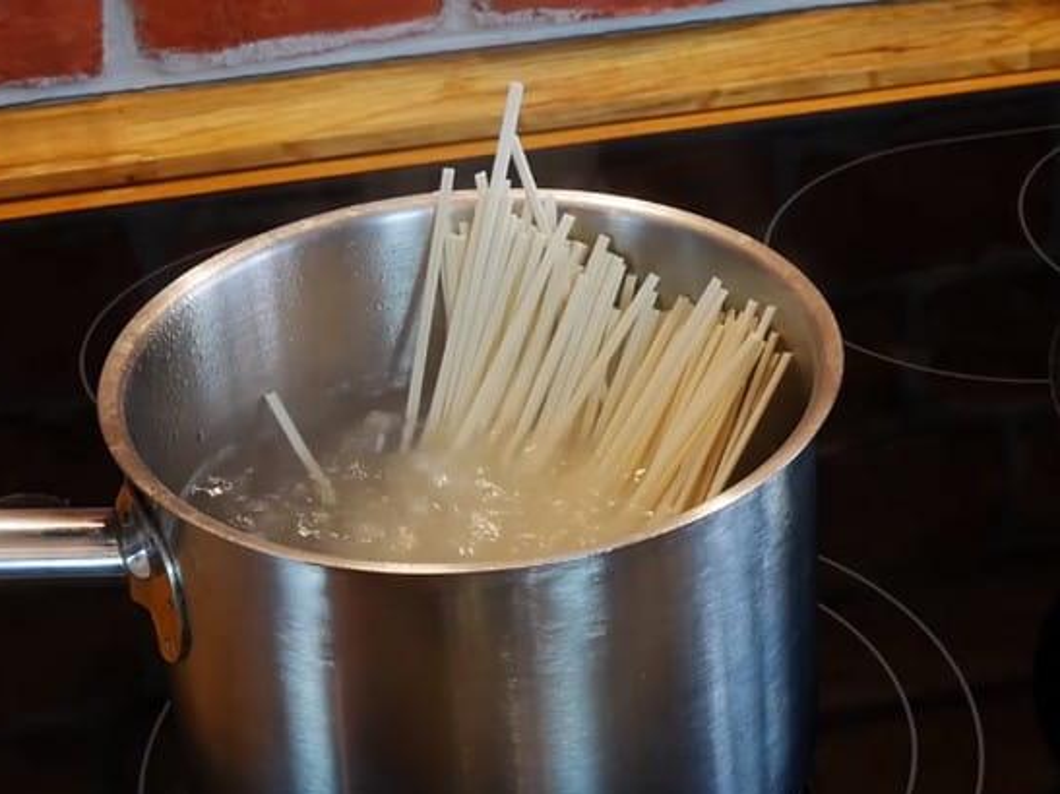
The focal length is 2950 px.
From the look of it, the single noodle stick near (x=427, y=308) is 763mm from the camera.
The distance of the point at (x=520, y=583) from the single noodle stick near (x=427, y=308) is about 151mm.
From the lens, the point at (x=739, y=303) is about 734mm away.
Comparing the point at (x=520, y=583) and the point at (x=958, y=188), the smaller distance from the camera belongs to the point at (x=520, y=583).
